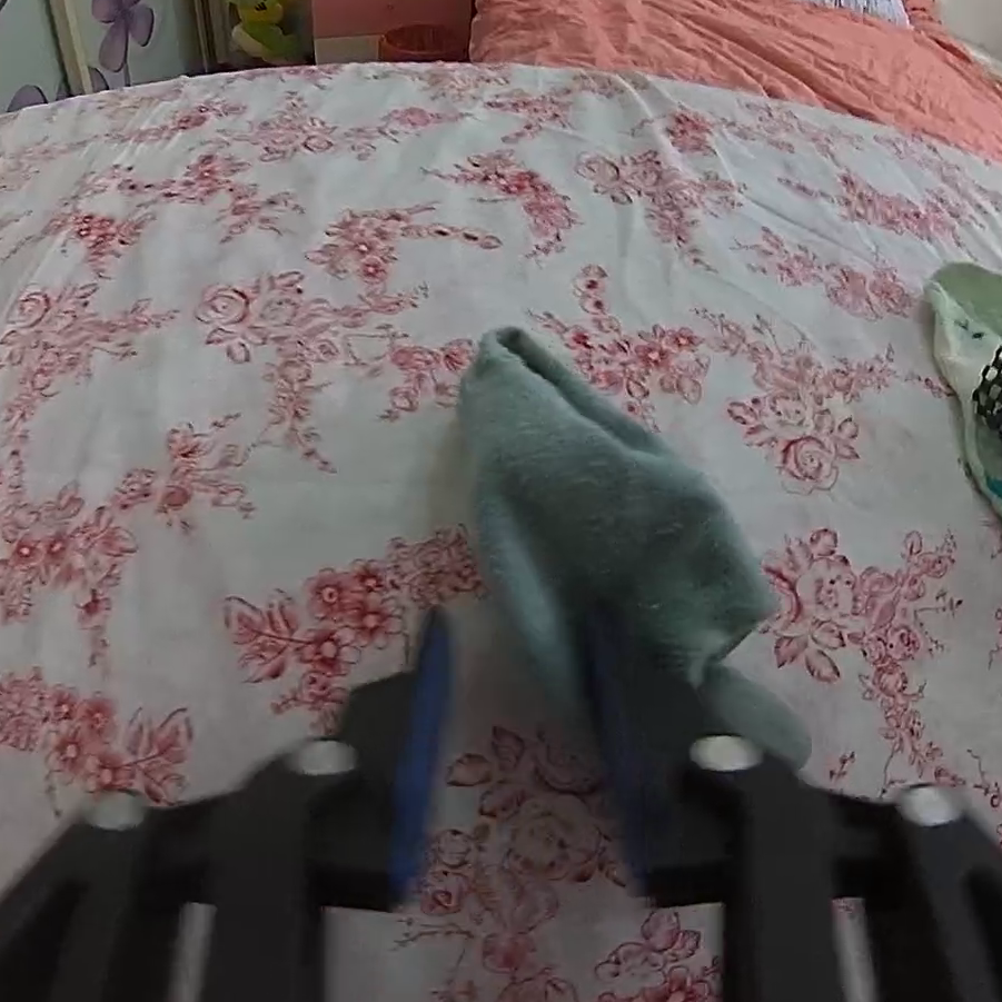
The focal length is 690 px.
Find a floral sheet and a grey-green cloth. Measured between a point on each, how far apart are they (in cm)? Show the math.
Floral sheet: at (48, 448), depth ≈ 15.2 cm
Grey-green cloth: at (592, 514), depth ≈ 11.9 cm
Offset across the image ≈ 14.1 cm
Depth offset = 15.2 − 11.9 = 3.3 cm
Distance = √(offset across the image² + depth offset²) = √(14.1² + 3.3²) = 14.5 cm
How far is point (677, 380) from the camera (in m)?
0.183
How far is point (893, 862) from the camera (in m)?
0.061
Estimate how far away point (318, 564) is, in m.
0.142
